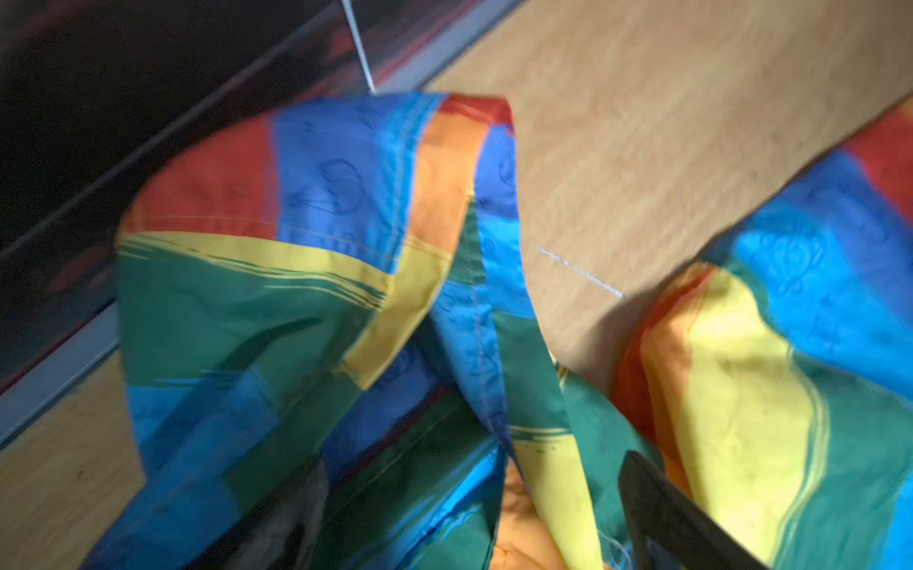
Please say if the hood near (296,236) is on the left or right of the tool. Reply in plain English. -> To line up with the hood near (296,236), the gripper must shift left.
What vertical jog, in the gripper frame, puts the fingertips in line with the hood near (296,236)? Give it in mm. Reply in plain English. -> The TCP, moving up or down in the tool frame to center on the hood near (296,236), needs to go 48 millimeters up.
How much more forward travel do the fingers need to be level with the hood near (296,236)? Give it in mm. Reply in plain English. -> The hood near (296,236) lies ahead of the gripper tips, along the gripper axis, by 55 millimeters.
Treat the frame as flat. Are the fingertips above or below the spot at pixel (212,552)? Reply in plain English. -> The fingertips appear above the spot at pixel (212,552) in the frame.
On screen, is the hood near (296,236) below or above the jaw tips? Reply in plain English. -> In the photo, the hood near (296,236) is above the jaw tips.
